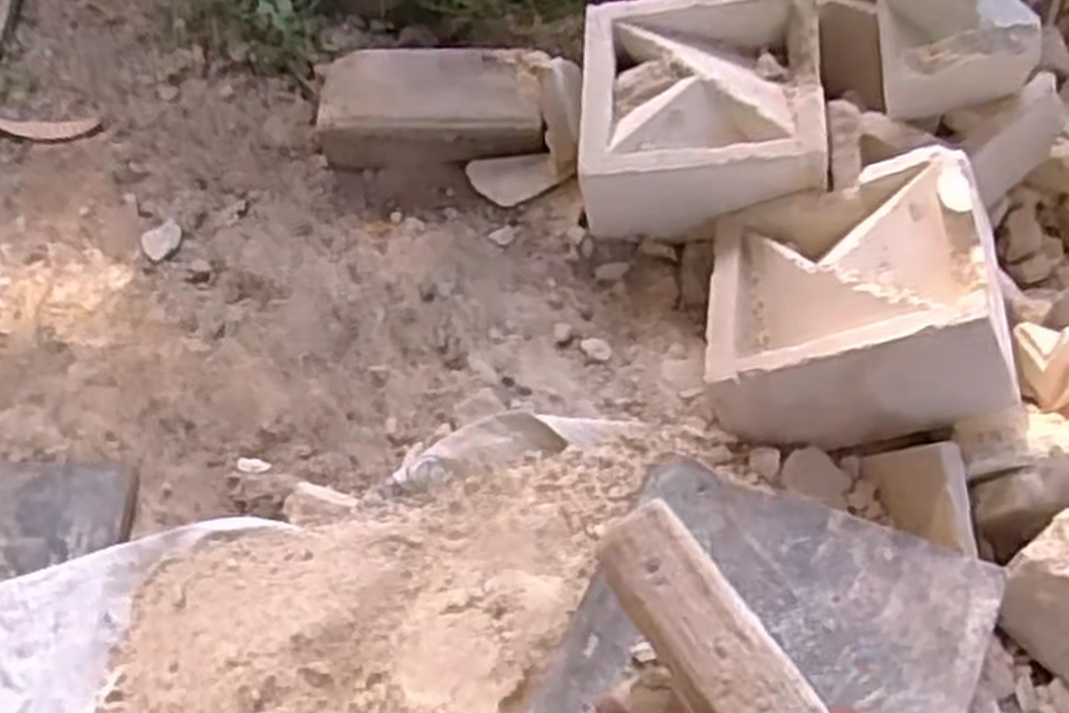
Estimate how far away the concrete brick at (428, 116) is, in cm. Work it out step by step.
Edge pixels: (316, 113), (541, 113)
True span ≈ 21.4 cm
Span in pixels = 541 − 316 = 225 px
Focal length ≈ 1060 px
Depth = focal length × true span / span in pixels = 1060 × 21.4 / 225 = 100.8 cm
